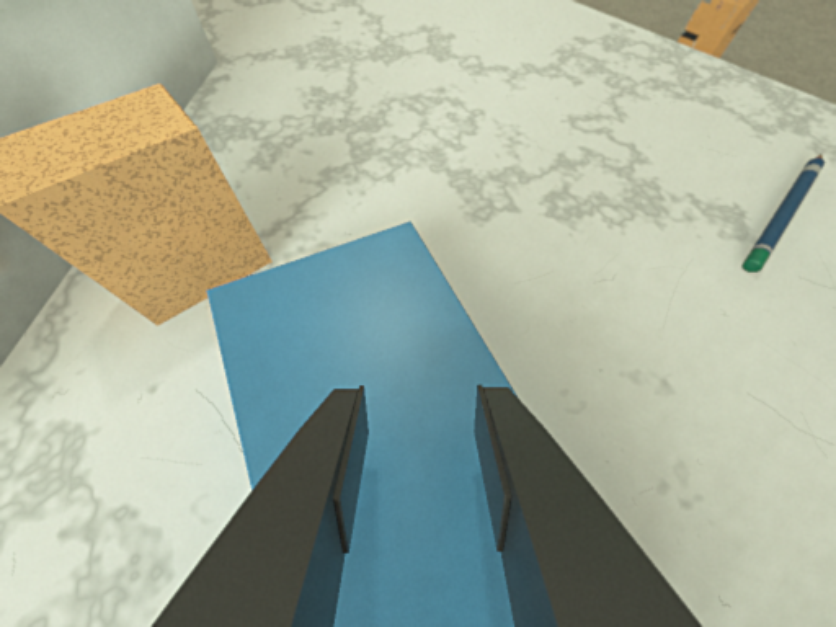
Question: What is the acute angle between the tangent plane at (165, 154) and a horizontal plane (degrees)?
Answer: 90

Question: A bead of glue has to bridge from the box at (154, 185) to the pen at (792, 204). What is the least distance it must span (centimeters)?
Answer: 28.1

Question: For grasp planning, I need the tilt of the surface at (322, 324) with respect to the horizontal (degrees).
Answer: 0

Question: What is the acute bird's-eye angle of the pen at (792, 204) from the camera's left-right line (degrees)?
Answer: 46

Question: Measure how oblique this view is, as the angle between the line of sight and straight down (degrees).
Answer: 29

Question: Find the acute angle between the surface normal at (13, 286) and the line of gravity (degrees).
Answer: 90

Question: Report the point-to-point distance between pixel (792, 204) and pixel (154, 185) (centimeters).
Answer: 35.8

